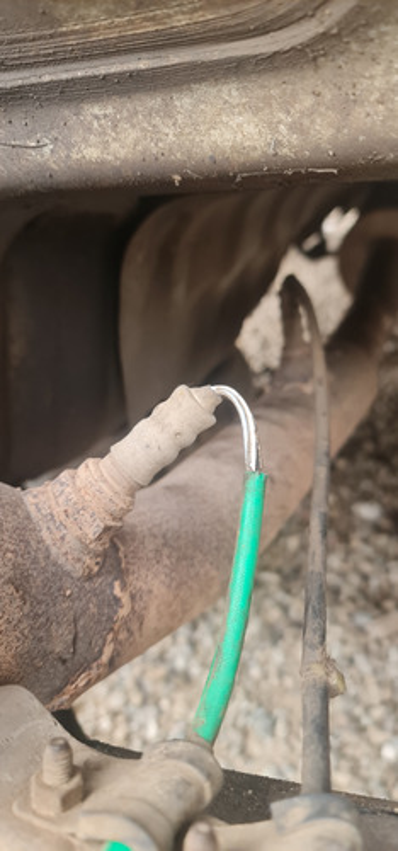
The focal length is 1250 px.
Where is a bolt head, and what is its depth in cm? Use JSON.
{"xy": [56, 795], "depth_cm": 31.3}
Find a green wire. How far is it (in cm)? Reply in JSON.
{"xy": [233, 615], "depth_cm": 37.6}
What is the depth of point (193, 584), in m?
0.46
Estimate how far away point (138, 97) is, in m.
0.41
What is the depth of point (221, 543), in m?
0.48
